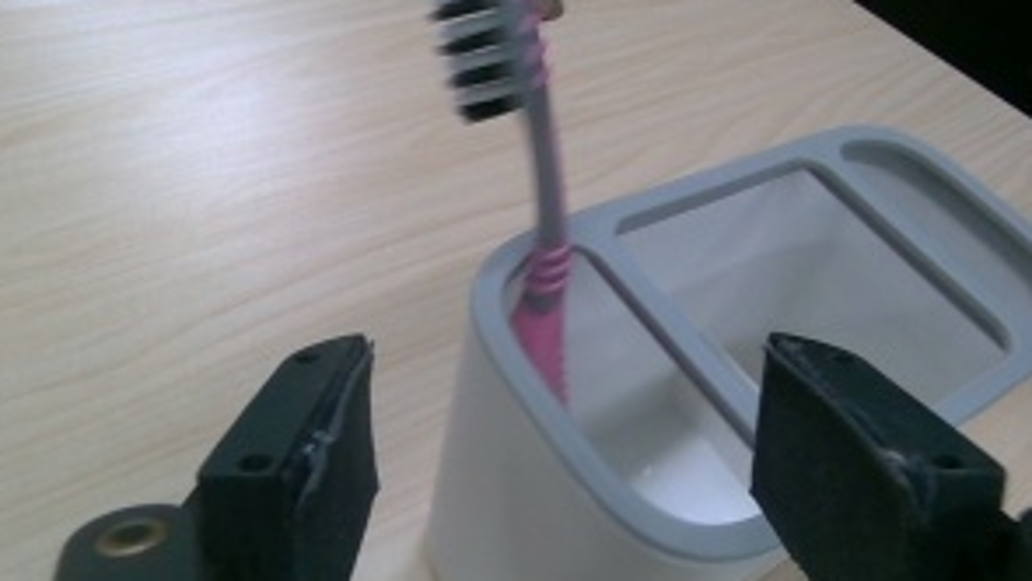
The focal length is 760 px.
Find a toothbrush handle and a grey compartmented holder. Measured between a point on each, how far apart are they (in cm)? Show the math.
Toothbrush handle: pixel (536, 316), depth ≈ 15.3 cm
Grey compartmented holder: pixel (841, 243), depth ≈ 20.5 cm
Offset across the image ≈ 8.8 cm
Depth offset = 20.5 - 15.3 = 5.2 cm
Straight-line distance = √(offset across the image² + depth offset²) = √(8.8² + 5.2²) = 10.2 cm
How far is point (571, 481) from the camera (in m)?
0.13
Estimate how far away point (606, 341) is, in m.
0.17
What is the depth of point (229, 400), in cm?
24.7
